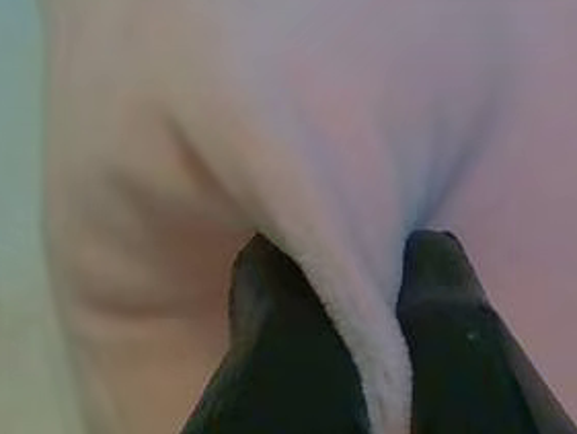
Q: Estimate the distance from the camera to the spot at pixel [532, 420].
A: 6.4 cm
Q: Give me the range from the camera to the spot at pixel [391, 410].
A: 6.5 cm
Q: Which sits further from the lens, the spot at pixel [442, 99] or the spot at pixel [563, 426]?
A: the spot at pixel [442, 99]
